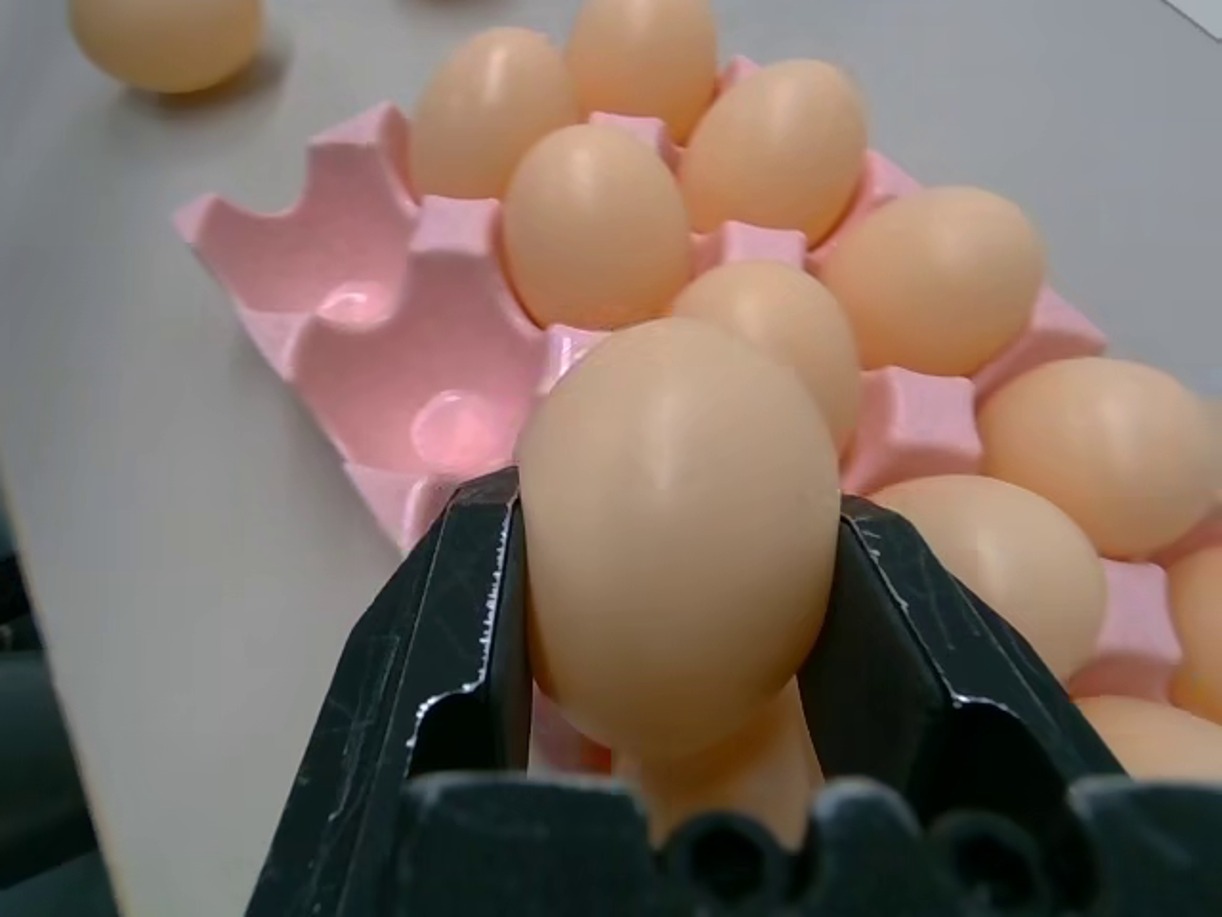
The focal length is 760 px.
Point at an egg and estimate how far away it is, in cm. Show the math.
Position in the image: (503, 90)
Opposite edges: (413, 187), (555, 48)
Span in the image = sqrt((555 - 413)^2 + (187 - 48)^2) = 199 px
Real span: about 4.5 cm
Distance from the camera = focal length * real span / span in the image = 760 * 4.5 / 199 = 17.2 cm
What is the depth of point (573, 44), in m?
0.174
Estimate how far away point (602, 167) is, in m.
0.141
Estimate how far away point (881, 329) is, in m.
0.143
